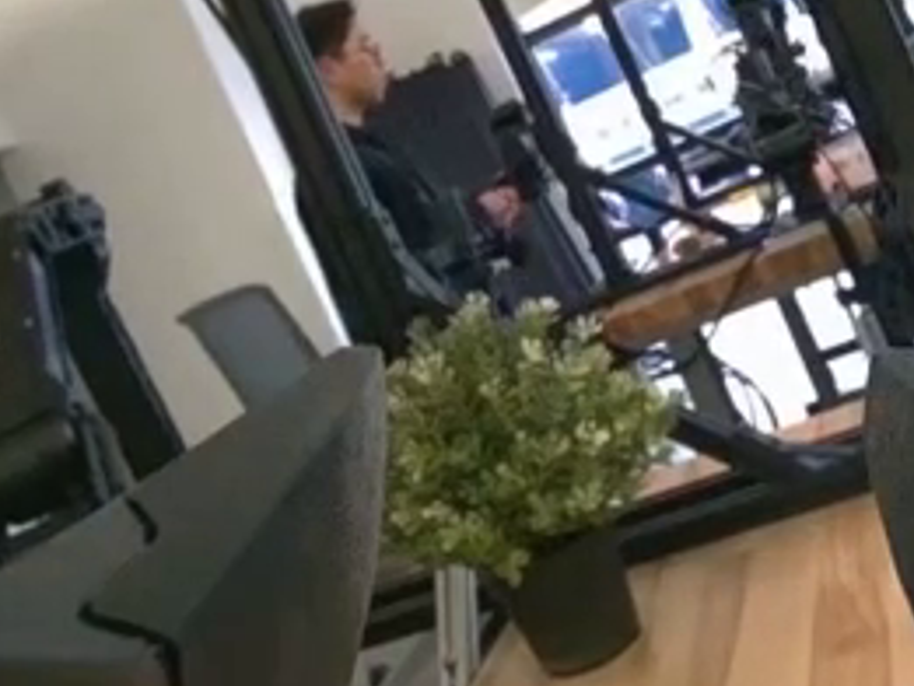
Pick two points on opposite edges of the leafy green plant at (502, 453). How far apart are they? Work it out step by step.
True size ≈ 14.7 cm
Edges: (449, 561), (566, 327)
Apparent size = √((566 - 449)² + (561 - 327)²) = 262 px
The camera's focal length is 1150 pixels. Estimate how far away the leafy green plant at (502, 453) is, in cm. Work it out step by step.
Depth = focal length × true size / apparent size = 1150 × 14.7 / 262 = 64.5 cm
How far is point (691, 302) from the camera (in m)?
1.855
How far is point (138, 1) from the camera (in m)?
4.056
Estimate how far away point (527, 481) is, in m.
0.614
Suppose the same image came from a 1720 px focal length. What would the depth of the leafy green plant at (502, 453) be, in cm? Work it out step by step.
Depth = focal length × true size / apparent size = 1720 × 14.7 / 262 = 96.5 cm
